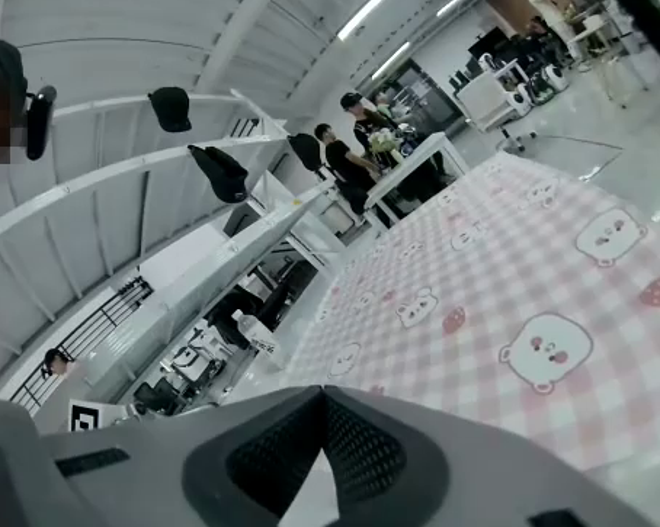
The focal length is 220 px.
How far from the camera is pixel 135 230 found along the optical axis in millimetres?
769

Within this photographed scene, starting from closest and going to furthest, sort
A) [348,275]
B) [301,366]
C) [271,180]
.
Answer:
[301,366]
[348,275]
[271,180]

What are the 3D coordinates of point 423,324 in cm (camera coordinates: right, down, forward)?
(14.8, 9.4, 32.1)

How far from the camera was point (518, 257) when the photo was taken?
10.15 inches

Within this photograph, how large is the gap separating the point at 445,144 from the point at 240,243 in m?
1.352

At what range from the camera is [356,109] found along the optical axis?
5.808 feet

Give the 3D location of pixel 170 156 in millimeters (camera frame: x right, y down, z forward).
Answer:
(-546, -385, 634)

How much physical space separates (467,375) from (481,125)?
2613 mm

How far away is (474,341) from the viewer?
8.82 inches

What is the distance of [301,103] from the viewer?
3544mm

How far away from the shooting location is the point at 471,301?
276mm

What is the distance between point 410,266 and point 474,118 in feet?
7.701

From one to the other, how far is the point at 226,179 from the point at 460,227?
2.301 feet

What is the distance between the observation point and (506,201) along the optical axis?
371 mm

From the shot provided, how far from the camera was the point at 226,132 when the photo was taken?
141.0 centimetres

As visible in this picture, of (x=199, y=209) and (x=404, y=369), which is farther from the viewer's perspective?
(x=199, y=209)

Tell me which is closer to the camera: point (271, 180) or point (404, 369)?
point (404, 369)

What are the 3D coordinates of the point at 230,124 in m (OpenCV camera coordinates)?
(-0.697, -1.006, 1.368)

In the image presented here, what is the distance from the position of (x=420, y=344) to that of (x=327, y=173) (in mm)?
1341

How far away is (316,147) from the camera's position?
4.257 feet

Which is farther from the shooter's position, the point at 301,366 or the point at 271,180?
the point at 271,180

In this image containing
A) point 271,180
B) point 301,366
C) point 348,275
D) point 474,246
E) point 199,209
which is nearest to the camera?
point 474,246

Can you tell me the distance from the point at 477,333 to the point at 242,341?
1577 mm
